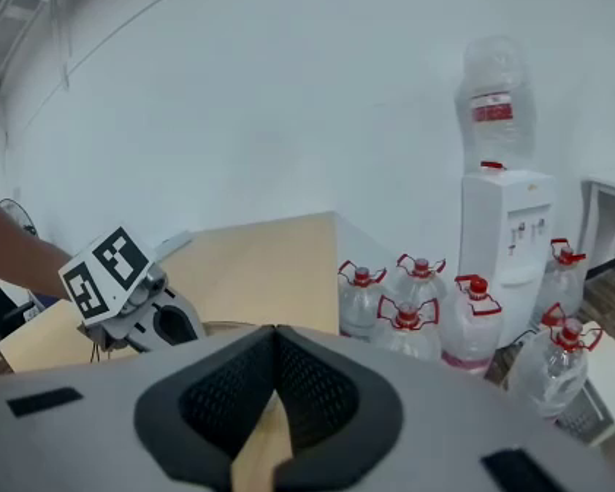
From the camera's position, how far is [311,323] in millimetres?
379

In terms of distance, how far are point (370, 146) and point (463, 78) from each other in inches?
20.29

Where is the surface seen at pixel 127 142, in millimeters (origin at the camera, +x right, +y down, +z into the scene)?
(-1077, -609, 977)

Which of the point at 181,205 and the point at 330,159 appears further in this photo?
the point at 181,205

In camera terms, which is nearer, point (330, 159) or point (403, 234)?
point (330, 159)

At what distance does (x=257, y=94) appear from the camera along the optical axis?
842 millimetres

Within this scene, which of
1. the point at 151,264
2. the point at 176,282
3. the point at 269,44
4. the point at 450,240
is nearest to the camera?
the point at 151,264

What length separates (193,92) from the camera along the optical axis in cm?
85.1

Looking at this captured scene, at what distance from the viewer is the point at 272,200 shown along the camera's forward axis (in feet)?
3.408

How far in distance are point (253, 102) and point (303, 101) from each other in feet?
0.762

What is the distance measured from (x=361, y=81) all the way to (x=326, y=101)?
17.8 centimetres

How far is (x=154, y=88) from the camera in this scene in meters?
0.842

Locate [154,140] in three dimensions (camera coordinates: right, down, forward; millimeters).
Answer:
(-851, -577, 965)

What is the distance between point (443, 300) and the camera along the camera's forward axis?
0.836 meters

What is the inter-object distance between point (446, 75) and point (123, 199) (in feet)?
6.324

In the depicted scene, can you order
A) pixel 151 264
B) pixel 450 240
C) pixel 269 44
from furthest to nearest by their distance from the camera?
pixel 450 240, pixel 269 44, pixel 151 264

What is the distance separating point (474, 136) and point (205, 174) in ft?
4.157

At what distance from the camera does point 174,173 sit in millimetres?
1030

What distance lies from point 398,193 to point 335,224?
1.179 feet

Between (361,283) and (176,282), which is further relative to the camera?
(361,283)

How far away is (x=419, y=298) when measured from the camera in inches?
35.07

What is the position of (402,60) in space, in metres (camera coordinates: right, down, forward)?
(0.433, -0.772, 0.725)

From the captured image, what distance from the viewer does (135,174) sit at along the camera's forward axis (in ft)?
3.461
